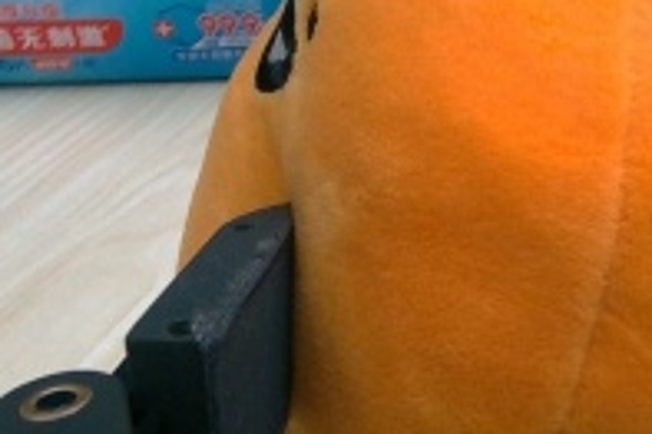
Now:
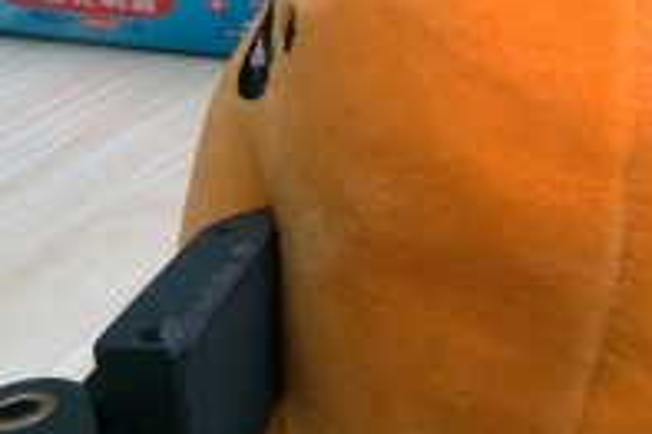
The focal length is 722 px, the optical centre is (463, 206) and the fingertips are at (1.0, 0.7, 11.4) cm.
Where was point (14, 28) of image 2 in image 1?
out of view
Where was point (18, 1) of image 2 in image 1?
out of view
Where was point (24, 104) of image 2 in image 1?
out of view
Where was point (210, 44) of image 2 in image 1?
[164, 70]
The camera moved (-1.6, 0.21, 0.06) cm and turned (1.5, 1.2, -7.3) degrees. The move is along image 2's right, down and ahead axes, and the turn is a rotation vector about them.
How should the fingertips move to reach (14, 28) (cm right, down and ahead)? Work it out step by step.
In image 1: out of view, so can't triangulate
Depth ≈ 25.1 cm
Right of the camera ≈ -15.8 cm
Down from the camera ≈ -6.3 cm
From the fingertips = (right, down, depth) − fingertips = (-15.8, -6.3, 25.1) − (1.0, 0.7, 11.4) = (-16.8, -7.0, 13.7) cm
Between the fingers? no
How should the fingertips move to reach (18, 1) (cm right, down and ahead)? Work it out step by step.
In image 1: out of view, so can't triangulate
Depth ≈ 24.2 cm
Right of the camera ≈ -15.1 cm
Down from the camera ≈ -6.9 cm
From the fingertips = (right, down, depth) − fingertips = (-15.1, -6.9, 24.2) − (1.0, 0.7, 11.4) = (-16.1, -7.6, 12.8) cm
Between the fingers? no
